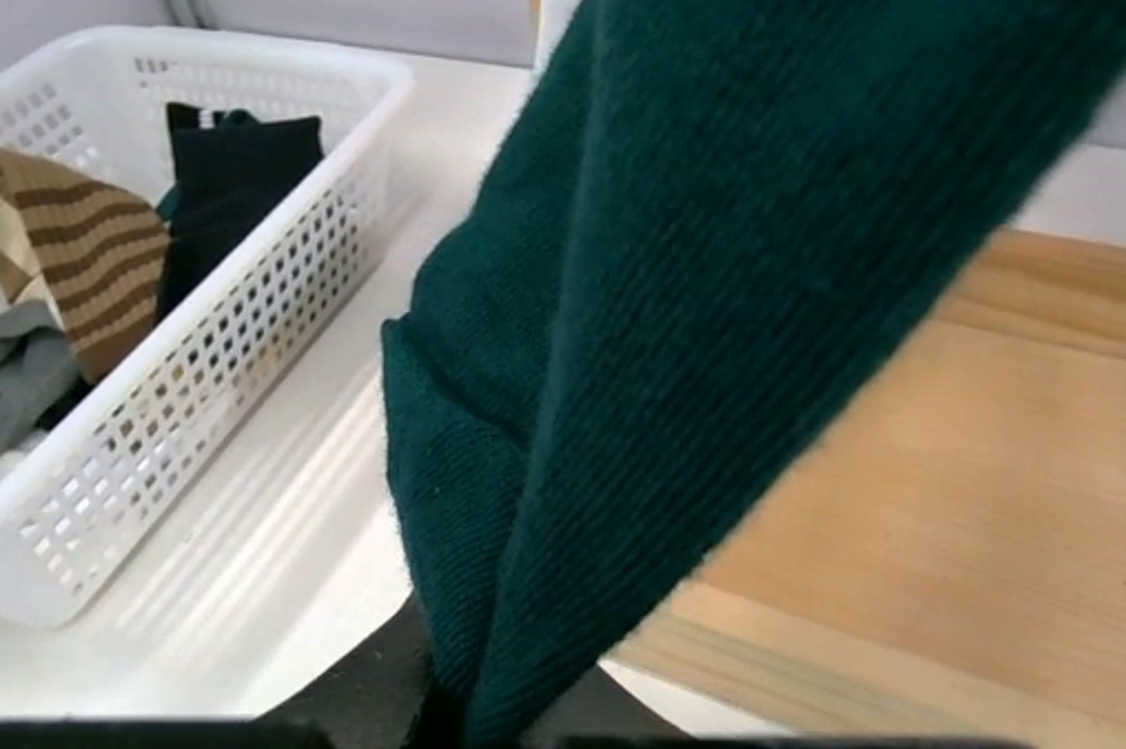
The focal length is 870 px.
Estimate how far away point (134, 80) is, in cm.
52.8
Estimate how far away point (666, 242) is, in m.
0.060
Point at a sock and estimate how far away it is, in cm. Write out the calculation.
Location: (74, 238)
Edge pixels: (3, 288), (111, 186)
Size in pixels = sqrt((111 - 3)^2 + (288 - 186)^2) = 149 px
Physical size: about 8.9 cm
Distance = focal length * physical size / size in pixels = 870 * 8.9 / 149 = 52.0 cm
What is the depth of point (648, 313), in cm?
6.2
